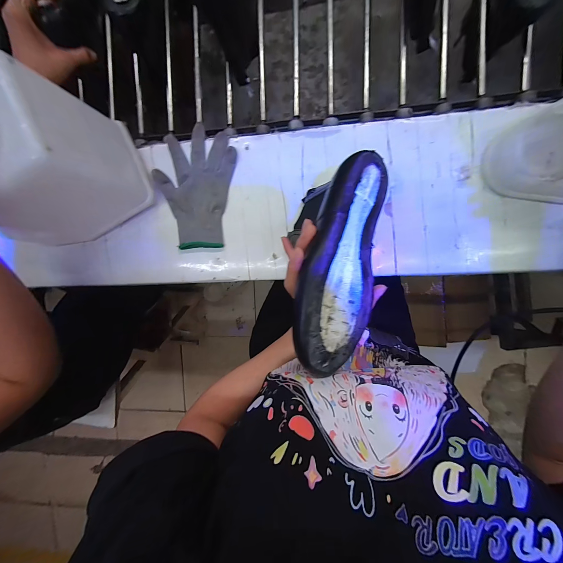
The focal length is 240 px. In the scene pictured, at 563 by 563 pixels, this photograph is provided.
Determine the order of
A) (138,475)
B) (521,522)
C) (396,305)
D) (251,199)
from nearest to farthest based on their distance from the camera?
(521,522) → (138,475) → (251,199) → (396,305)

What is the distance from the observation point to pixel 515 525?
0.485 feet

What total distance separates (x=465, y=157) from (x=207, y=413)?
505 mm

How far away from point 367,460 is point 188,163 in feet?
1.463

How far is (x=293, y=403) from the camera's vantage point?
204mm

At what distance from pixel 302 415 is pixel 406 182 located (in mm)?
351

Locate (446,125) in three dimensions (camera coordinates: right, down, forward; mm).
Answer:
(238, -225, 350)

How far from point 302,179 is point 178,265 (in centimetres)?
24.9

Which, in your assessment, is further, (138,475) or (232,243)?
(232,243)

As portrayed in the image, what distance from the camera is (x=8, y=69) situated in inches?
9.59

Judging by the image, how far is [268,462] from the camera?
6.74 inches

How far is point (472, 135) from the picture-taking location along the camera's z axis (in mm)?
351

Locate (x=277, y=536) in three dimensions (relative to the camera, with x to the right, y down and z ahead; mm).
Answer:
(-2, 151, 144)

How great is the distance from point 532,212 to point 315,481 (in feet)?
1.423

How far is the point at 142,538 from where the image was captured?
0.482ft

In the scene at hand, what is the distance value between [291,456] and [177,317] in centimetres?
99.8

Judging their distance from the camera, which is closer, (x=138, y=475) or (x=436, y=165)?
(x=138, y=475)

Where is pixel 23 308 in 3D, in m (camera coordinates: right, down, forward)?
(-0.358, 0.038, 0.338)

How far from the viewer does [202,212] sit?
39.8cm

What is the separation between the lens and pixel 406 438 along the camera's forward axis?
0.192 metres

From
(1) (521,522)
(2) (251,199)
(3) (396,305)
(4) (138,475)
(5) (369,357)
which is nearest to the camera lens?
(1) (521,522)

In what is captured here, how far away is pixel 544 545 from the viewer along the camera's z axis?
139 mm

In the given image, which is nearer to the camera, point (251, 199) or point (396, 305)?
point (251, 199)
